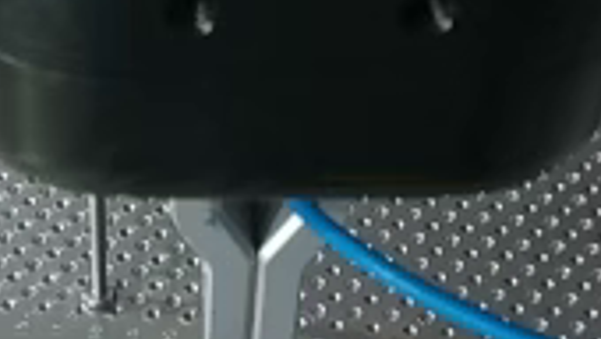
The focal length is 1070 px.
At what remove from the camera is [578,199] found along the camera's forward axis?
684mm

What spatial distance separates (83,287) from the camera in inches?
22.99

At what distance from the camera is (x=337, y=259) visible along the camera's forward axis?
62.5 centimetres

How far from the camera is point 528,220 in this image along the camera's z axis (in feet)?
2.18

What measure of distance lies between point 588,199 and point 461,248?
0.10 metres

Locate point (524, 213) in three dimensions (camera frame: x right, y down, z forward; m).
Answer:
(0.134, 0.027, 0.670)

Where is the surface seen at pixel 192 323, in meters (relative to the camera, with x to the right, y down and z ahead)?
(-0.058, 0.083, 0.575)

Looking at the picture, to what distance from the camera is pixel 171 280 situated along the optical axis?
0.60 m

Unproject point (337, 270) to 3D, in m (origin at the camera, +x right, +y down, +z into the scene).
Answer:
(0.021, 0.058, 0.619)

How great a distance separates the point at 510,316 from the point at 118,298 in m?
0.22

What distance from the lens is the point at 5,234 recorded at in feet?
1.99

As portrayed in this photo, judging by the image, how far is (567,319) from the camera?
61.1cm

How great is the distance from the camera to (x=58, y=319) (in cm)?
56.5

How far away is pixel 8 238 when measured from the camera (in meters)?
0.60
